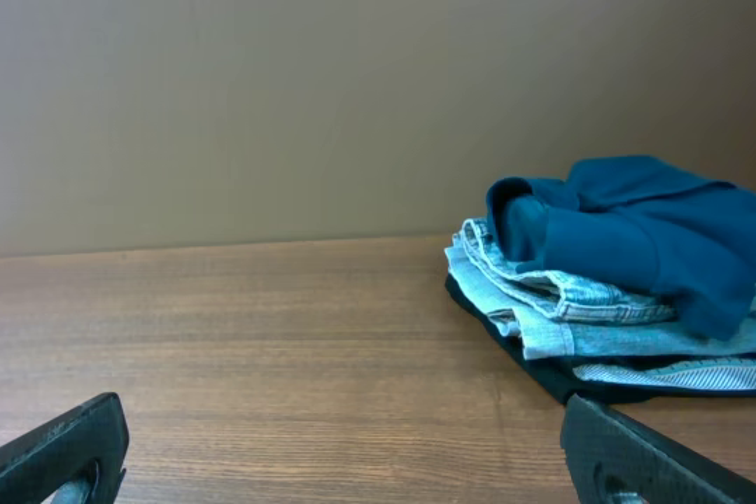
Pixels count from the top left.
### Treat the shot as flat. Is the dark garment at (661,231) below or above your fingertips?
above

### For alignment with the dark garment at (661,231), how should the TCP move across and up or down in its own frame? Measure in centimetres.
22.0 to the right / 5.1 down

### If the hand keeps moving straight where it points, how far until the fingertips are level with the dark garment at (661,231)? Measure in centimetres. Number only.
23.1

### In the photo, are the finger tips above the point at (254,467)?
yes

